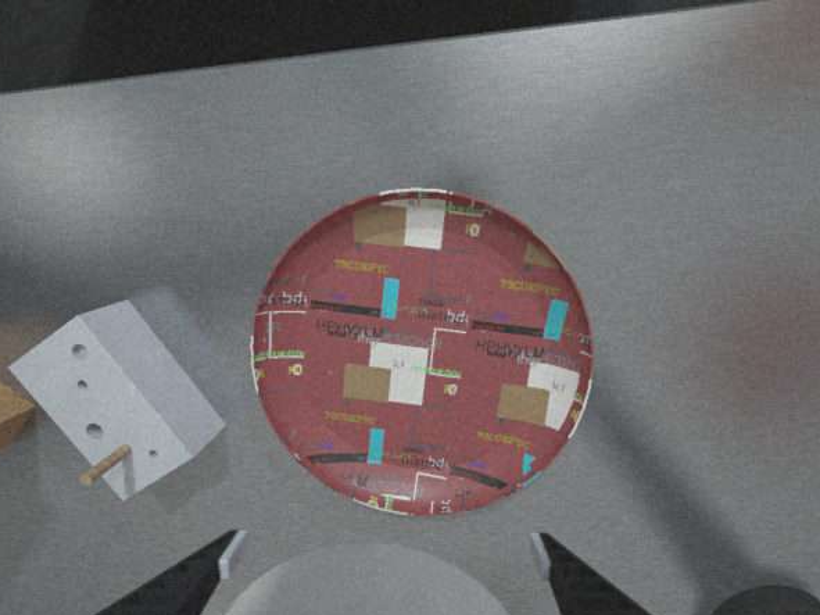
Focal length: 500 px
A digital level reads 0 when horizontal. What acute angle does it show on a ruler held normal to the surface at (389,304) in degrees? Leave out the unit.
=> 90
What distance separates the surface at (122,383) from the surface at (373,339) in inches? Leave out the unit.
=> 5.9
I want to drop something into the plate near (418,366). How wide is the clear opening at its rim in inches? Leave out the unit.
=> 8.0
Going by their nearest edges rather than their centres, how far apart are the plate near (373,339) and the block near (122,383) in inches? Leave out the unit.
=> 1.7
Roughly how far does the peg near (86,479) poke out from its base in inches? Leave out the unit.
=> 1.4
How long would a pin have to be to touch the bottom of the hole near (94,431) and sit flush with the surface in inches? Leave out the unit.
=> 0.4
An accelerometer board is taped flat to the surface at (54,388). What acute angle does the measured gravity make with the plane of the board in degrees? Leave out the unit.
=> 90
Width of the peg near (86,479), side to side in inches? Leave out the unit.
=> 0.3
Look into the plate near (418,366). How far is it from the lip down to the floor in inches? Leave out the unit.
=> 0.8
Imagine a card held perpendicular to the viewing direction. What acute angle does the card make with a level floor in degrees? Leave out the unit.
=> 13
